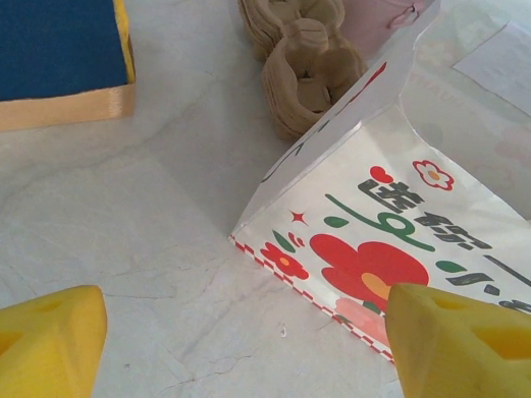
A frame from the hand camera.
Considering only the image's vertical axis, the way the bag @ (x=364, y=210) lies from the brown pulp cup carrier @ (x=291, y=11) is down.
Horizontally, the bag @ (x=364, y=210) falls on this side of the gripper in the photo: right
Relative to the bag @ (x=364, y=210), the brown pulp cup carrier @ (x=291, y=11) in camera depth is farther.
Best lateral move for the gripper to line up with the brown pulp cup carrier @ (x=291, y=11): right.
